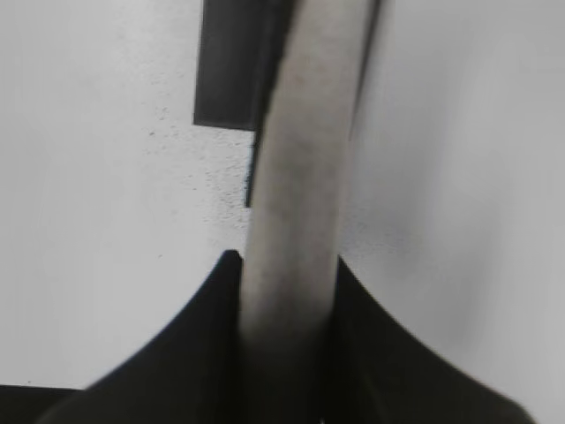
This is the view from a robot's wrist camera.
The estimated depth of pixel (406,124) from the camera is 217 mm.
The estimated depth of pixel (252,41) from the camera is 199 mm.
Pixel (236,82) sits 203 mm from the camera.
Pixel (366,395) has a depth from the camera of 61 mm.
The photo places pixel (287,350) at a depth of 83 mm.
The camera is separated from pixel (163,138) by 214 mm.
